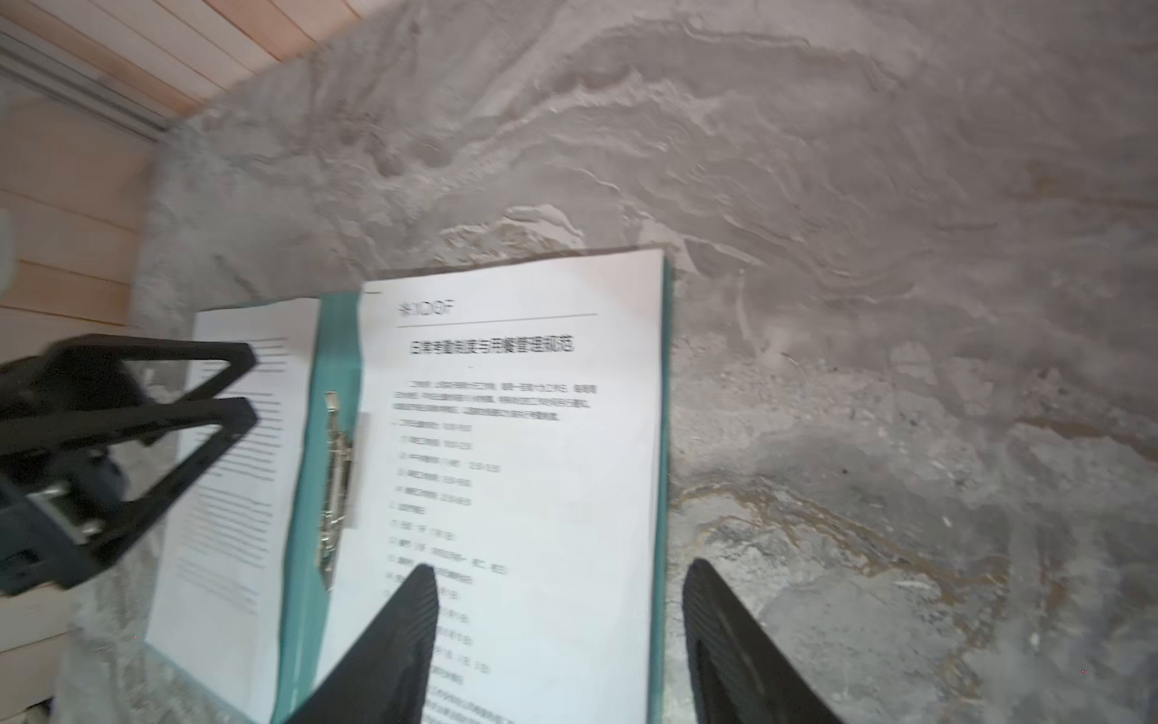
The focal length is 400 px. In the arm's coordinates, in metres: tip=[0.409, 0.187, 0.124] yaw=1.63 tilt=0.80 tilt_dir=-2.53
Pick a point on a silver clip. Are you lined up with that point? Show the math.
Silver clip: at (339, 441)
Going straight down, the gripper lands at: (656, 512)
Offset right in the picture ~ -0.227 m
Offset up in the picture ~ 0.030 m
Picture right, in the arm's axes = (cos(yaw), sin(yaw)) = (cos(1.63), sin(1.63)) = (-0.059, 0.998)
Picture up, in the arm's axes = (-sin(yaw), cos(yaw)) = (-0.998, -0.059)
Move = offset right * picture right + offset up * picture up = -0.227 * (-0.059, 0.998) + 0.030 * (-0.998, -0.059) = (-0.017, -0.228) m
New position = tip + move = (0.409, 0.187) + (-0.017, -0.228) = (0.392, -0.041) m
Distance to move = sqrt((-0.017)**2 + (-0.228)**2) = 0.229 m
Lined up (within 0.02 m)? 0.229 >= 0.02, so no
